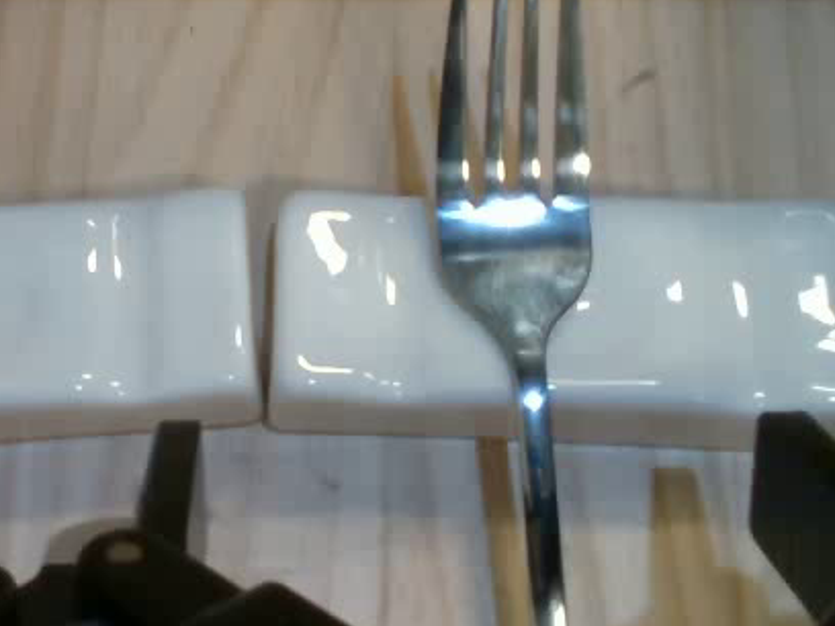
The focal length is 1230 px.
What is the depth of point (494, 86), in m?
0.22
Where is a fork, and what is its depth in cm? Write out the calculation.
Location: (518, 242)
Opposite edges: (449, 291), (582, 291)
Size in the image = 582 - 449 = 133 px
Actual size ~ 2.3 cm
Distance = focal length * actual size / size in the image = 1230 * 2.3 / 133 = 21.3 cm
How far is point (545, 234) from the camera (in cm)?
21.7
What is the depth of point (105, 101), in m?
0.26
